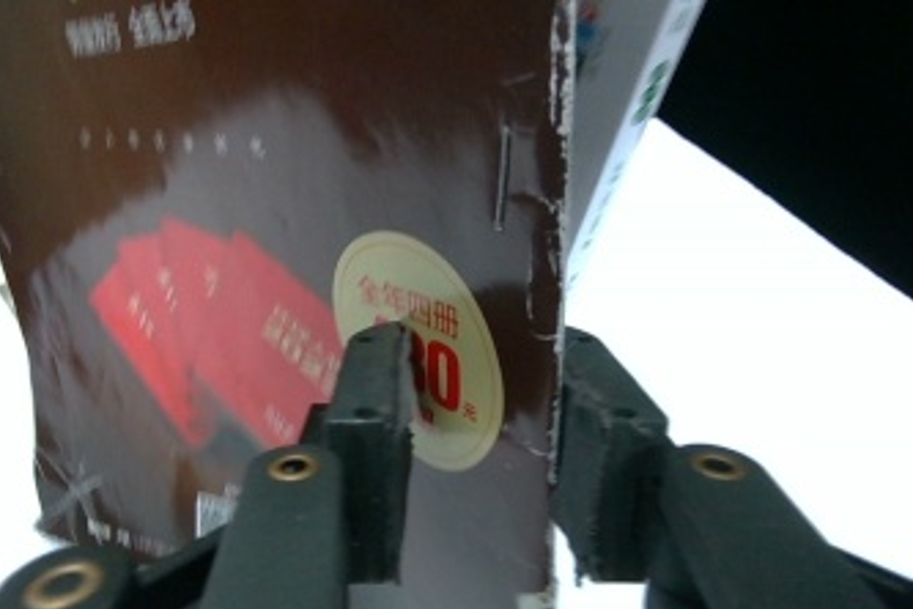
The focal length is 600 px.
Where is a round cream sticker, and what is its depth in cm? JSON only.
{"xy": [445, 330], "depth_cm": 9.6}
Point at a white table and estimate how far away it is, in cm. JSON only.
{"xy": [777, 305], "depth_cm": 36.8}
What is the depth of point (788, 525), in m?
0.060
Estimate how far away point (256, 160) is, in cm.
12.3
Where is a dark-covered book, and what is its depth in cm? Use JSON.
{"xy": [256, 248], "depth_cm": 13.6}
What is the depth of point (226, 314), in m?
0.156
